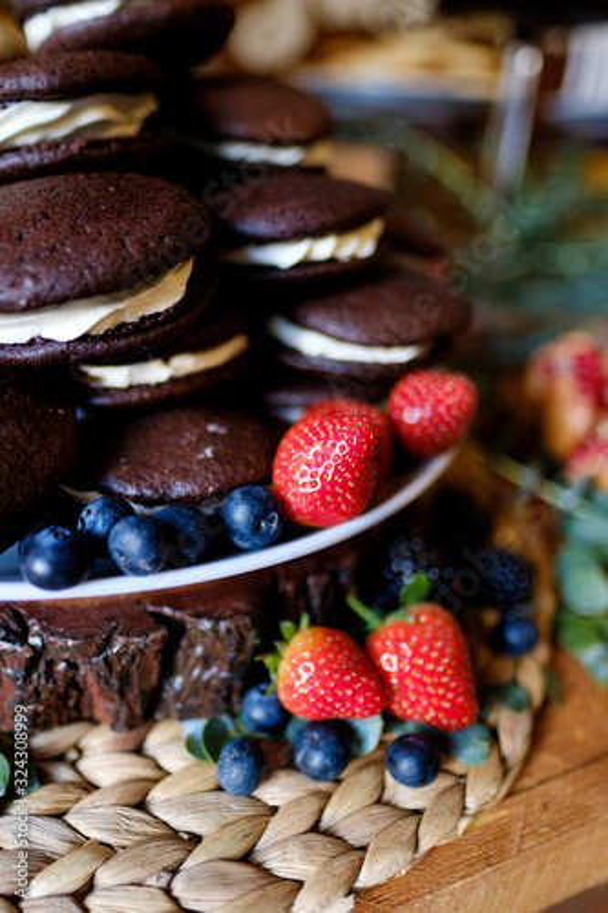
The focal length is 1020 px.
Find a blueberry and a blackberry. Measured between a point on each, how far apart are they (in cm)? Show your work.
Blueberry: at (55, 557), depth ≈ 26.2 cm
Blackberry: at (406, 570), depth ≈ 32.4 cm
Difference in the image plane ≈ 9.7 cm
Depth difference = 32.4 - 26.2 = 6.2 cm
Distance = √(difference in the image plane² + depth difference²) = √(9.7² + 6.2²) = 11.5 cm
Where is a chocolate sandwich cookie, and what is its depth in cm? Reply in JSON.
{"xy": [176, 453], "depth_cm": 30.3}
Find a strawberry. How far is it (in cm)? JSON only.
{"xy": [422, 665], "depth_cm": 28.9}
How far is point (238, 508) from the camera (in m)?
0.285
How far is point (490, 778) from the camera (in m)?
0.296
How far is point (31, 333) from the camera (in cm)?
27.8
